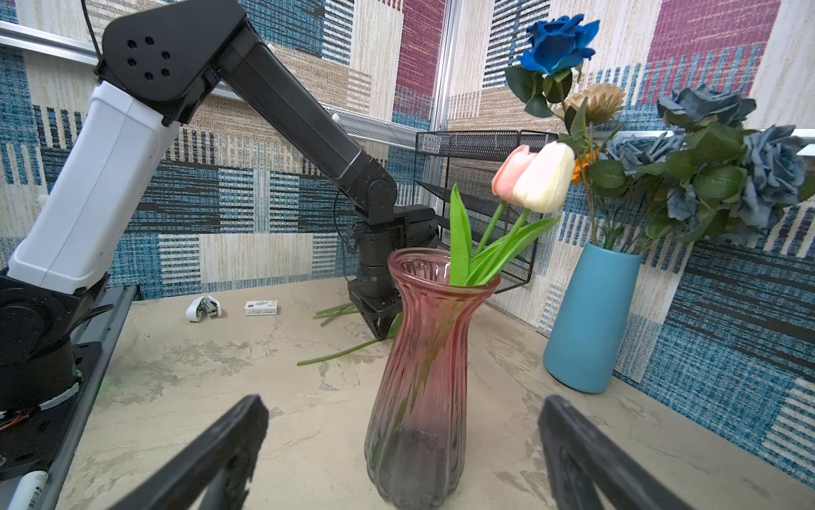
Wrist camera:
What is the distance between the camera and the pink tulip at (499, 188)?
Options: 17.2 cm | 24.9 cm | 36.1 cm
24.9 cm
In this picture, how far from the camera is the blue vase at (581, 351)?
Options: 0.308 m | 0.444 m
0.444 m
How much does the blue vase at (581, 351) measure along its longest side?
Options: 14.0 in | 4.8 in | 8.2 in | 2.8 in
8.2 in
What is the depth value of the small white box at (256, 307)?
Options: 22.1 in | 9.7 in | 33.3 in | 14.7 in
22.1 in
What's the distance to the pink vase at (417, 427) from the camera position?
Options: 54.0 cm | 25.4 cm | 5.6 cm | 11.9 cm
25.4 cm
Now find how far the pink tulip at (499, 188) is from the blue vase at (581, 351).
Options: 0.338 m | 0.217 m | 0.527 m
0.338 m
